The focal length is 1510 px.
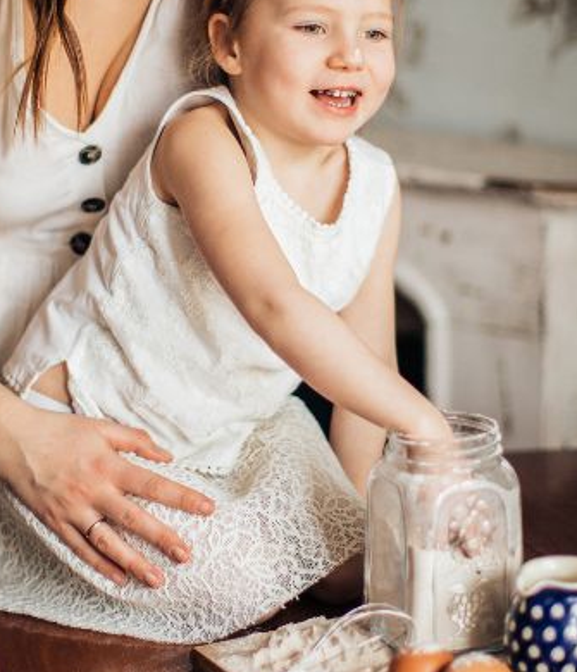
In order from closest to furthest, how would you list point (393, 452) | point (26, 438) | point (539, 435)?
point (393, 452), point (26, 438), point (539, 435)

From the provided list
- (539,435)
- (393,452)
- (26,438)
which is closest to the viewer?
(393,452)

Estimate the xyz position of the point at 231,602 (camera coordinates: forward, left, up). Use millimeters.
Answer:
(1343, 51, -235)

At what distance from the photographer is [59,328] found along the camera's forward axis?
1550mm

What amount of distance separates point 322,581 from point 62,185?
1.83ft

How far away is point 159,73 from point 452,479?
0.65m

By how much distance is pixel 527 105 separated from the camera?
8.96 ft

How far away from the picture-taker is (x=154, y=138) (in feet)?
5.04

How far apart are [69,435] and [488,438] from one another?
431mm

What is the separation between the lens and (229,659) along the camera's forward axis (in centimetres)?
121

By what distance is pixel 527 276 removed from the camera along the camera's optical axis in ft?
7.92

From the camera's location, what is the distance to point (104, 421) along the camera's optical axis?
57.7 inches

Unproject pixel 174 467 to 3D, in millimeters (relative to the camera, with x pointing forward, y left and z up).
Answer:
(1473, 111, -128)

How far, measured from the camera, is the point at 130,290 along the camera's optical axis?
5.00ft

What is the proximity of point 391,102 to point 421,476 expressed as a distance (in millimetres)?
1756

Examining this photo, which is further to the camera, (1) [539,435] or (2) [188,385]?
(1) [539,435]

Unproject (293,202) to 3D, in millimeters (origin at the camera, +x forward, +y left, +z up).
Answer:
(1511, -5, 134)

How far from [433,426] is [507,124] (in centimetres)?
157

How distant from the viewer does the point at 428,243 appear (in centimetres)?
253

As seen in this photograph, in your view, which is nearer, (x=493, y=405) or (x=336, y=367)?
(x=336, y=367)

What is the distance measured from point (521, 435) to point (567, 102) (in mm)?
613

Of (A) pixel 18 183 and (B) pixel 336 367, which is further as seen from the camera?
(A) pixel 18 183

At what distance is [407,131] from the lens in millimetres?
2862
